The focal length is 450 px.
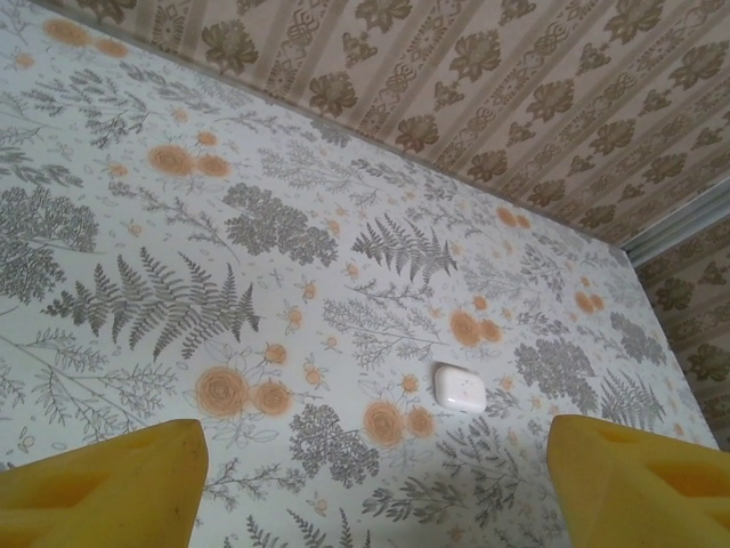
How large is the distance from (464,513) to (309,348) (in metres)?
0.204

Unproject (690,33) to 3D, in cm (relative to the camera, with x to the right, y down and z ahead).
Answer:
(41.5, -31.0, 56.8)

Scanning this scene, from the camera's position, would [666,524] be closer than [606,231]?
Yes

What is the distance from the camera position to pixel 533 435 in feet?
1.614

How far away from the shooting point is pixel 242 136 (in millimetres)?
508

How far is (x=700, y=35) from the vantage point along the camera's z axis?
1.874 feet

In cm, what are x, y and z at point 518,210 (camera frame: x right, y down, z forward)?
(25.2, -10.8, 74.9)

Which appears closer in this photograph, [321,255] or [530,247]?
[321,255]

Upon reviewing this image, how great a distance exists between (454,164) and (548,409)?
401 mm

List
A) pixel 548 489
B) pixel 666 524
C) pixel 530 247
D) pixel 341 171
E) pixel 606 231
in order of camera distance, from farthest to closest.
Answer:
pixel 606 231, pixel 530 247, pixel 341 171, pixel 548 489, pixel 666 524

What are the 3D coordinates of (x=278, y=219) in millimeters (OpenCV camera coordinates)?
(-95, -58, 470)

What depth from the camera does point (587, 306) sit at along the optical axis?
698 millimetres

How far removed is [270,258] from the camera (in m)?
0.439

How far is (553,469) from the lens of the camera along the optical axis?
0.292 ft

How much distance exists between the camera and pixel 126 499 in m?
0.065

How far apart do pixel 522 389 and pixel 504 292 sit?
0.139m

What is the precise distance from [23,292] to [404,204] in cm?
42.0

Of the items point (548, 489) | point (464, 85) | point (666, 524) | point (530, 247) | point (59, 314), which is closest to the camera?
point (666, 524)

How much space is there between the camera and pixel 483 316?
1.821 feet

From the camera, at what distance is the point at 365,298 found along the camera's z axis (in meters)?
0.474

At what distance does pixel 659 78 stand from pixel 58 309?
29.97 inches

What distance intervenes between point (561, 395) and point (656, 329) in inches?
13.92
